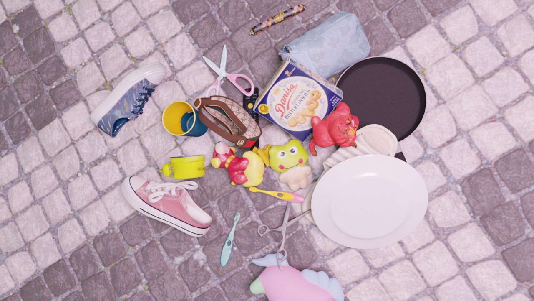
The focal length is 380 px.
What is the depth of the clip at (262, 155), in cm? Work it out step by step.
Opposite edges: (267, 144), (267, 167)
Actual span across the view ≈ 5.4 cm
Span in the image = 167 − 144 = 23 px
Distance = focal length × actual span ÷ span in the image = 380 × 5.4 ÷ 23 = 89.2 cm
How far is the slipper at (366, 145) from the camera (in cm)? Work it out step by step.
Opposite edges: (301, 204), (398, 142)
Actual span across the view ≈ 25.2 cm
Span in the image = √((398 − 301)² + (204 − 142)²) = 115 px
Distance = focal length × actual span ÷ span in the image = 380 × 25.2 ÷ 115 = 83.3 cm
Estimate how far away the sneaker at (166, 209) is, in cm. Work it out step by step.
Opposite edges: (122, 182), (211, 222)
Actual span across the view ≈ 23.2 cm
Span in the image = √((211 − 122)² + (222 − 182)²) = 98 px
Distance = focal length × actual span ÷ span in the image = 380 × 23.2 ÷ 98 = 90.0 cm
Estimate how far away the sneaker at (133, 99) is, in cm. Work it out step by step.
Opposite edges: (162, 64), (100, 129)
Actual span across the view ≈ 22.4 cm
Span in the image = √((162 − 100)² + (129 − 64)²) = 90 px
Distance = focal length × actual span ÷ span in the image = 380 × 22.4 ÷ 90 = 94.6 cm
